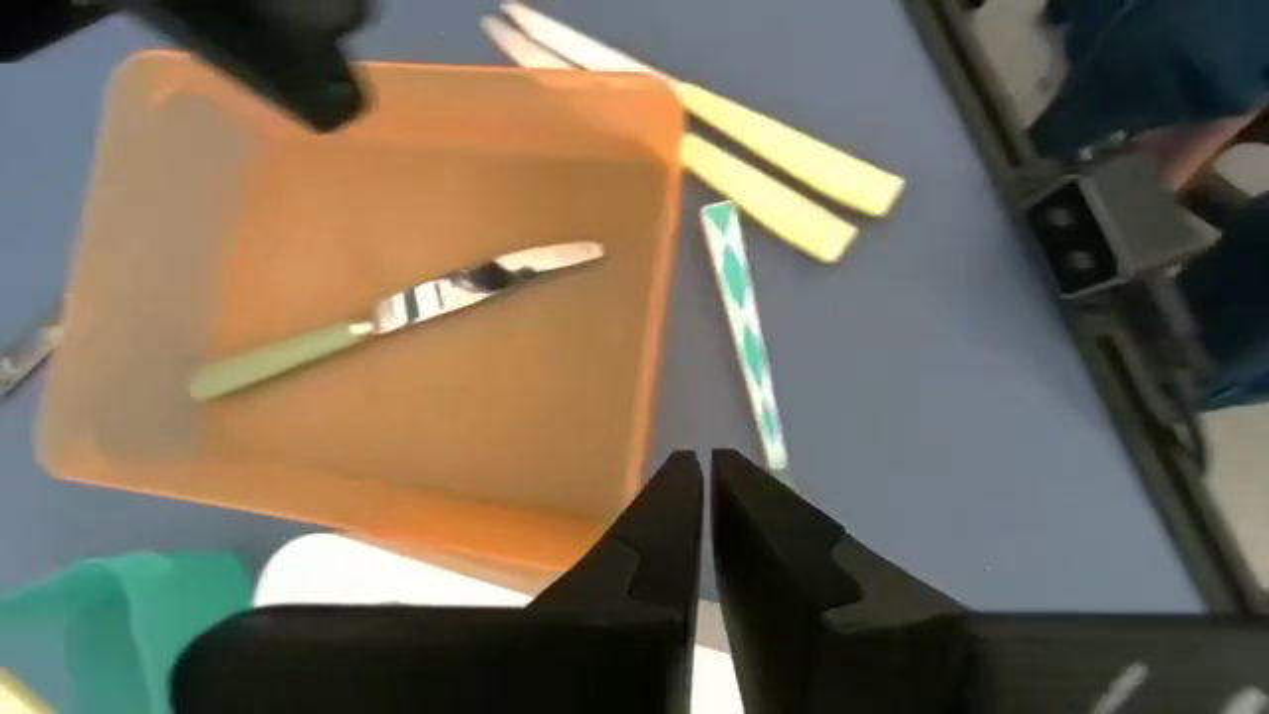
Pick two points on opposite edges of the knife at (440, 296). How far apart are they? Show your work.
Real size: about 21.1 cm
Opposite edges: (189, 388), (592, 242)
Apparent size = sqrt((592 - 189)^2 + (388 - 242)^2) = 429 px
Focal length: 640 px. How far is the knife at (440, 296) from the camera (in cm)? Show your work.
Distance = focal length * real size / apparent size = 640 * 21.1 / 429 = 31.5 cm
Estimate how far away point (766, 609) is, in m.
0.073
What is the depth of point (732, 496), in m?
0.086
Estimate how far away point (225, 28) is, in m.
0.144
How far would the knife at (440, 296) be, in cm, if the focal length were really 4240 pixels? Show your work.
Distance = focal length * real size / apparent size = 4240 * 21.1 / 429 = 208.5 cm
